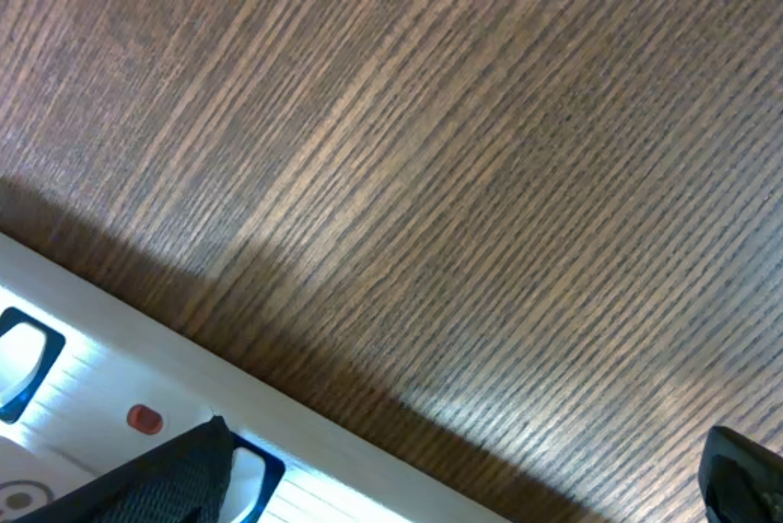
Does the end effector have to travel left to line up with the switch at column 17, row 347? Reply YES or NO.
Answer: YES
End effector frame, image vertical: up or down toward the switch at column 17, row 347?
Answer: Up
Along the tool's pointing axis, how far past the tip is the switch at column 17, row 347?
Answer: ~1.5 centimetres
